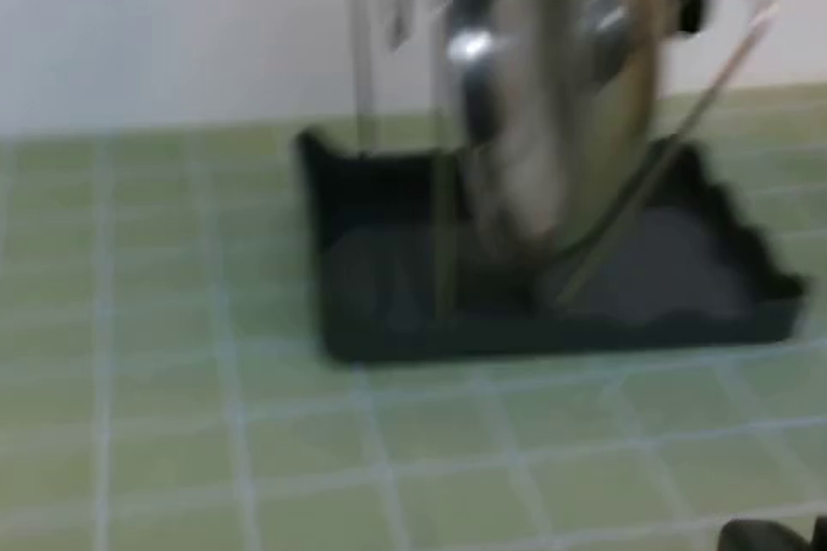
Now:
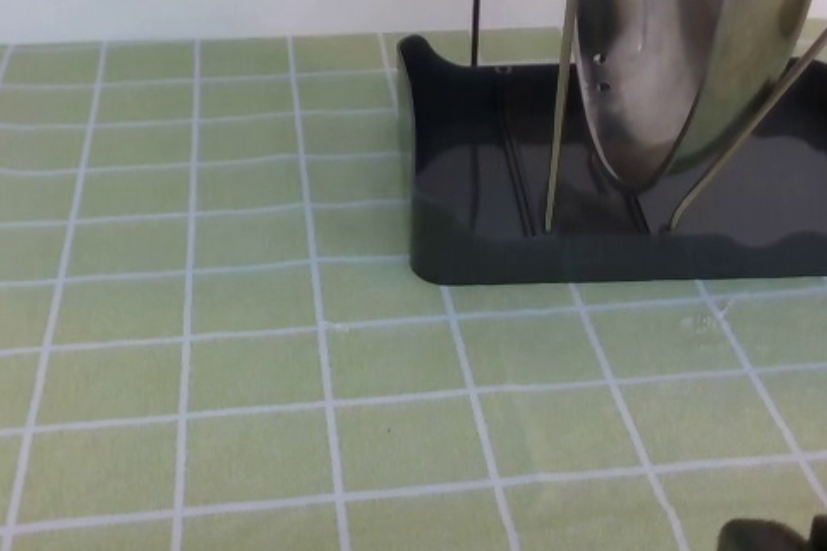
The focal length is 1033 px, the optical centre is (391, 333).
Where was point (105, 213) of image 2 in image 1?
[16, 309]
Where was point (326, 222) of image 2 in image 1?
[237, 310]
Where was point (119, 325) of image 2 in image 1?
[33, 422]
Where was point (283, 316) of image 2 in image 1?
[198, 406]
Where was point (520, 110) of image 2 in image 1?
[419, 196]
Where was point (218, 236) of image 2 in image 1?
[130, 327]
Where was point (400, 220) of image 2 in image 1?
[308, 306]
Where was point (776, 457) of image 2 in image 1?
[667, 524]
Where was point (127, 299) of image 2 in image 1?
[41, 395]
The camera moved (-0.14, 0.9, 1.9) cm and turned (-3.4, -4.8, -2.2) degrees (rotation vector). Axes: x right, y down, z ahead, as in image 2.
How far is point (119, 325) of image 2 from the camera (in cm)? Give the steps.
In image 1: (33, 422)
Lens distortion: small
Corrected for the turn = (33, 422) rotated by (3.4, 4.8, 2.2) degrees = (126, 347)
Shift in y = 347 - 325 = 22 px
Pixels from centre = 347 - 333 = 14 px
Depth = (focal length * move down - pixels from centre * move ahead) / shift = (1033 * 0.9 - 14 * 1.9) / 22 = (929.7 - 26.6) / 22 = 903.1 / 22 = 41.1 cm
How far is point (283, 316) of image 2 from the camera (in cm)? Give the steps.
In image 1: (198, 406)
Lens distortion: small
Corrected for the turn = (198, 406) rotated by (3.4, 4.8, 2.2) degrees = (285, 338)
Shift in y = 338 - 316 = 22 px
Pixels from centre = 338 - 333 = 5 px
Depth = (focal length * move down - pixels from centre * move ahead) / shift = (1033 * 0.9 - 5 * 1.9) / 22 = (929.7 - 9.5) / 22 = 920.2 / 22 = 41.8 cm
